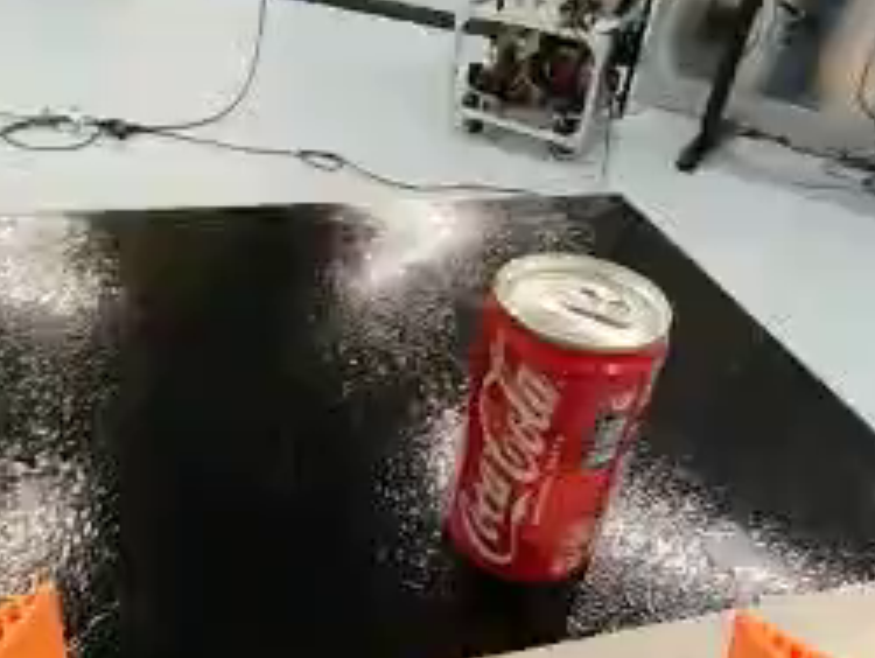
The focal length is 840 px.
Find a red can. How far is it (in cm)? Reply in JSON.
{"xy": [558, 435], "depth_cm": 25.3}
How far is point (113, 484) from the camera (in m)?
0.338
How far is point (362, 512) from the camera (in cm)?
33.4
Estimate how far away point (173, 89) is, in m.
2.933
